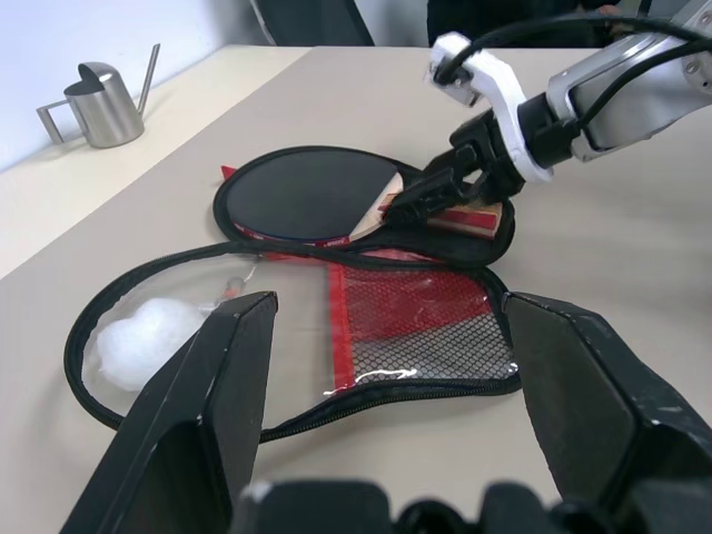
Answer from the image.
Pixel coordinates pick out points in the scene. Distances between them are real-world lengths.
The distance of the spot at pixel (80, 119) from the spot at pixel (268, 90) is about 9.5 inches.
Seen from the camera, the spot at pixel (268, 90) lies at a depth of 24.4 inches.
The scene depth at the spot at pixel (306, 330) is 11.3 inches.
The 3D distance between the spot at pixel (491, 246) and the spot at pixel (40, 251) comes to 15.2 inches.
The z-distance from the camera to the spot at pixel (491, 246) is 12.7 inches.
